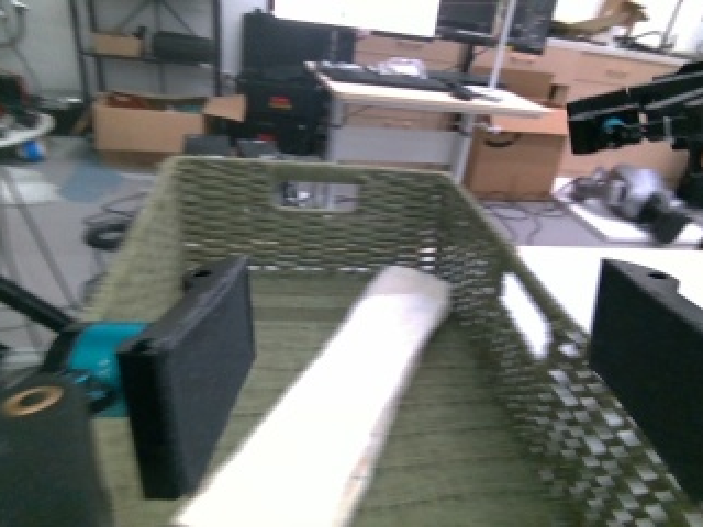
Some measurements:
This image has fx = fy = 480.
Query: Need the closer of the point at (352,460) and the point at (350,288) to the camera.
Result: the point at (352,460)
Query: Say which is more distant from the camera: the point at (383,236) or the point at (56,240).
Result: the point at (56,240)
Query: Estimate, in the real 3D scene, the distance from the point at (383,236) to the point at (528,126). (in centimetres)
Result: 225.8 centimeters
